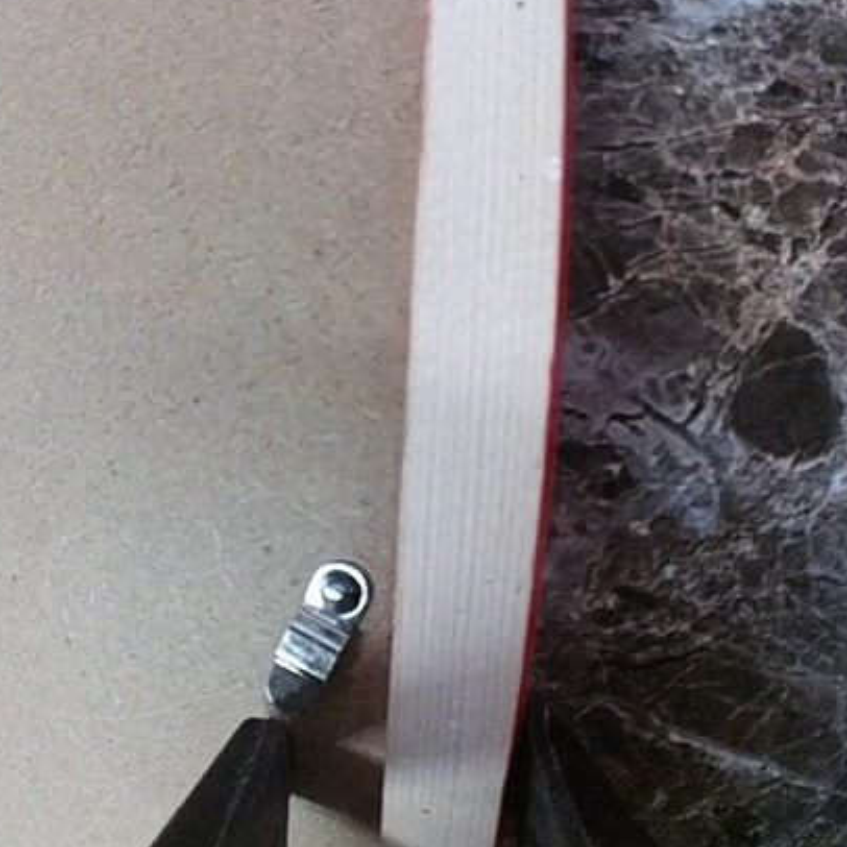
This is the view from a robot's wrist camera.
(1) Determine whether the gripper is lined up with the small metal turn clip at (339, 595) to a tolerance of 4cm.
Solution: Yes
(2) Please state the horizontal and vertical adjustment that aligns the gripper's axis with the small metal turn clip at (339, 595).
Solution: Left: 0.9cm, up: 2.1cm.
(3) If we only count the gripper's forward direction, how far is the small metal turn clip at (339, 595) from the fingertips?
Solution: About 1.0cm.
